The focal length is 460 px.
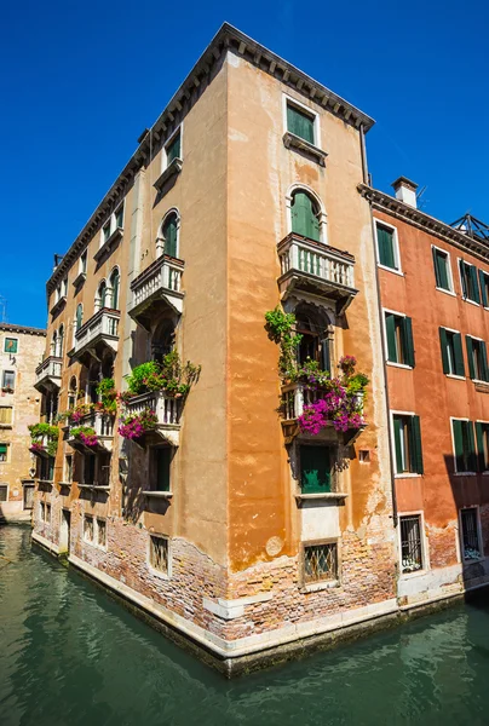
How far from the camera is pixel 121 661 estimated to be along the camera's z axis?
30.6 ft

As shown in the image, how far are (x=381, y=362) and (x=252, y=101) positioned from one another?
755 cm

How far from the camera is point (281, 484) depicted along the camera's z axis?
9734 millimetres

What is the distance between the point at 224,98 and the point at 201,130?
1164 mm

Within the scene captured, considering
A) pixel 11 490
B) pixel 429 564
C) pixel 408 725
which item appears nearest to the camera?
pixel 408 725

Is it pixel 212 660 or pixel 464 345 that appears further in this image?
pixel 464 345

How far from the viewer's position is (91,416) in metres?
15.2

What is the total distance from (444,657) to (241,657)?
440cm

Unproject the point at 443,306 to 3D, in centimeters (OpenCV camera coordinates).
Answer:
(657, -186, 1514)

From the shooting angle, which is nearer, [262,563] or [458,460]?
[262,563]

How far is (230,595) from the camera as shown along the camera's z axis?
866 centimetres

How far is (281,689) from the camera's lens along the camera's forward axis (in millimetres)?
8148

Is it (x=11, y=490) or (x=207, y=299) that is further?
(x=11, y=490)

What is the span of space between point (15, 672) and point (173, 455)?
5.16 metres

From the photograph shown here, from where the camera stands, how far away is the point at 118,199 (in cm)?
1711

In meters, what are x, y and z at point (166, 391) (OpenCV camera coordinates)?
(-1.82, 0.66, 10.73)

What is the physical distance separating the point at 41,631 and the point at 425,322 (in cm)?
1344

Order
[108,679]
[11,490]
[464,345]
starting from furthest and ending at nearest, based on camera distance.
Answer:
[11,490] → [464,345] → [108,679]

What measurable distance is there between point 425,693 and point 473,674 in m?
1.38

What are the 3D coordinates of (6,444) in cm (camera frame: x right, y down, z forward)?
(-1655, 568, 3194)

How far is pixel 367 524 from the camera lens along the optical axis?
11.2m

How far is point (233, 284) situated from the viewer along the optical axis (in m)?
9.95

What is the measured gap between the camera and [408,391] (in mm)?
13117
